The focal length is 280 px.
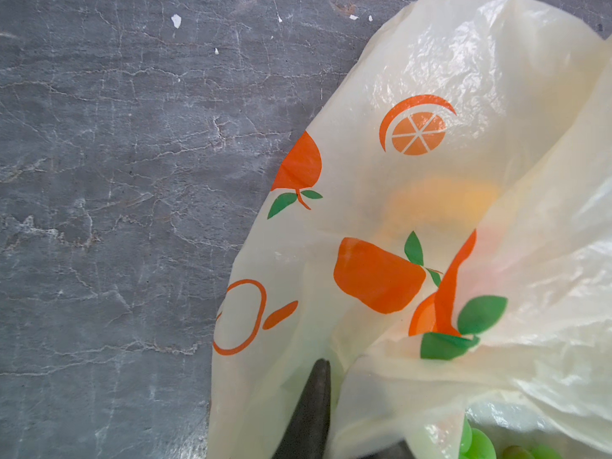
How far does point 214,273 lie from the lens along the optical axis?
0.575 ft

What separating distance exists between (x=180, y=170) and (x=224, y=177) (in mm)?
26

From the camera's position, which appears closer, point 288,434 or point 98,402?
point 288,434

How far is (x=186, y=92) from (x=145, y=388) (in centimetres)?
16.6

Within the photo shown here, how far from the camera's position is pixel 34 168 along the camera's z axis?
182mm

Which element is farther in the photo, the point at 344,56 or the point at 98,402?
the point at 344,56

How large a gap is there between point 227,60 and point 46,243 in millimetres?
148

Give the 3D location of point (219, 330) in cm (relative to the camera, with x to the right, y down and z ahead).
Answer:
(-4.3, 4.9, 15.5)

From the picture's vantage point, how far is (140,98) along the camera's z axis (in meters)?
0.194

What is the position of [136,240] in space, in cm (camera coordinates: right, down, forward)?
(-9.5, 0.6, 17.7)

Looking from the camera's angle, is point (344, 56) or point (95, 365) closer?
point (95, 365)

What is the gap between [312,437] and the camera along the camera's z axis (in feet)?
0.209

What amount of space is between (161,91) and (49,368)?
157mm

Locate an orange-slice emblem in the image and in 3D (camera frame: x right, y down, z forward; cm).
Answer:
(418, 129), at (7.6, -6.3, 17.9)

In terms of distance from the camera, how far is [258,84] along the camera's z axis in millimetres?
200

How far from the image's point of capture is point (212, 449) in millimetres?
153

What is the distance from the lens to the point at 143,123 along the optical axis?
191 mm

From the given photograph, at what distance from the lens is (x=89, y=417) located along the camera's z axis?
0.523 feet
